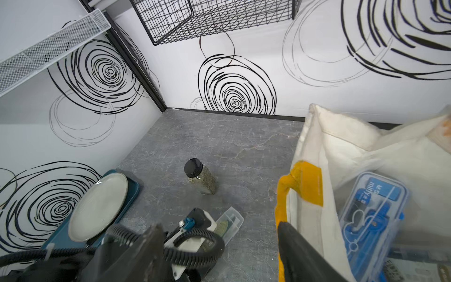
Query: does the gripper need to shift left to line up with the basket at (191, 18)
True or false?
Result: True.
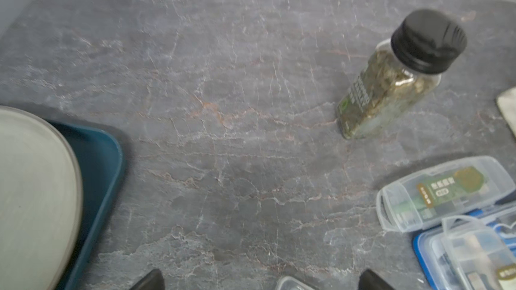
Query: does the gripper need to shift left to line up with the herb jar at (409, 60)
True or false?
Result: False.
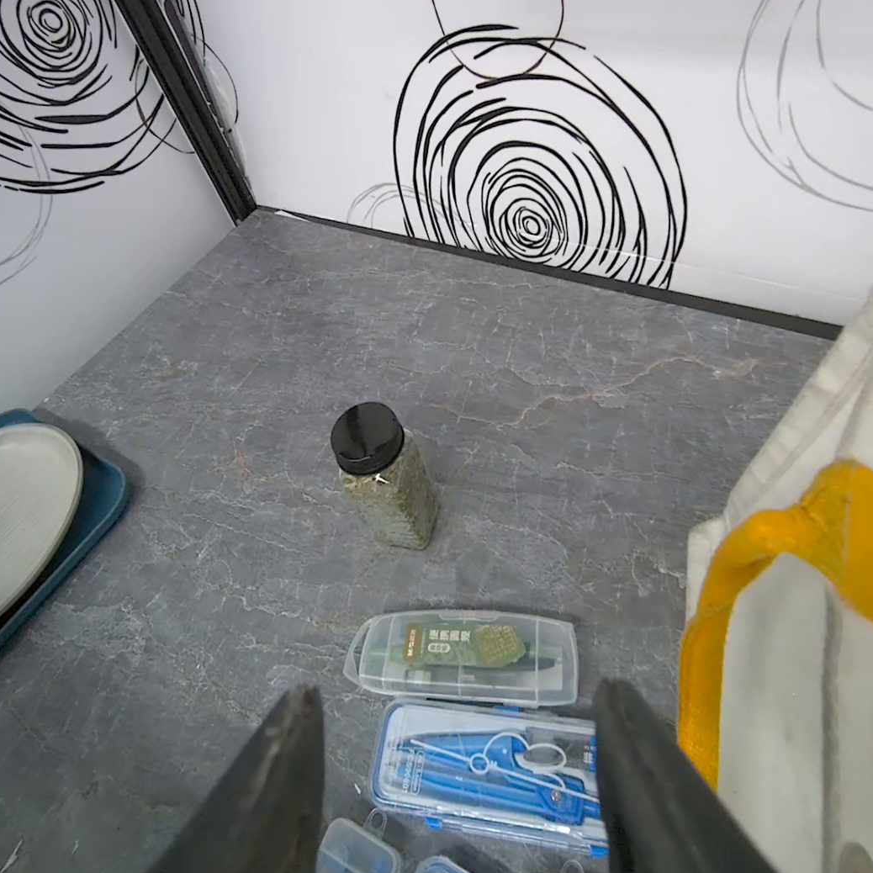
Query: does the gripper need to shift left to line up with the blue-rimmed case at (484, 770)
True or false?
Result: False.
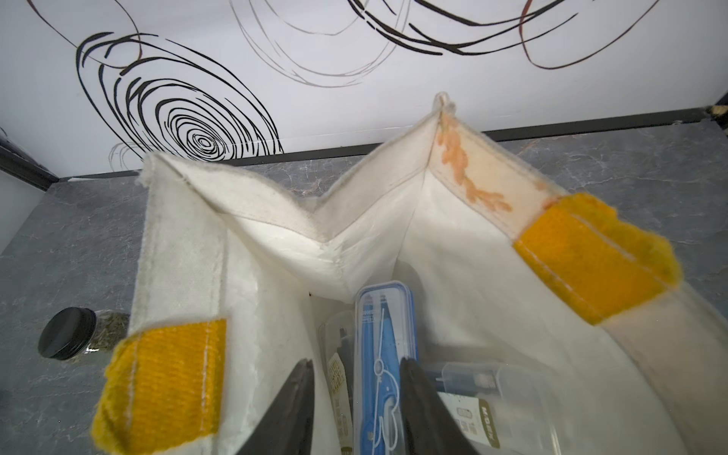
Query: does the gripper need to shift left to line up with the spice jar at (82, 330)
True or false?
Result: True.
